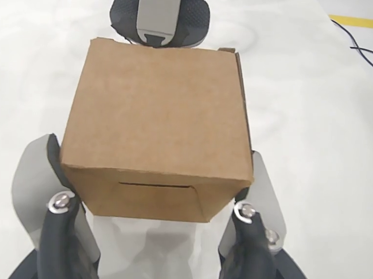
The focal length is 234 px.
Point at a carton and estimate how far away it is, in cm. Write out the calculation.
Location: (157, 120)
Opposite edges: (67, 123), (250, 141)
Apparent span = √((250 − 67)² + (141 − 123)²) = 184 px
Real span ≈ 7.8 cm
Depth = focal length × real span / apparent span = 234 × 7.8 / 184 = 9.9 cm
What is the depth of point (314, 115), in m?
0.218
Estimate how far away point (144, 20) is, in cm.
11.7
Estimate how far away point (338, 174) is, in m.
0.187
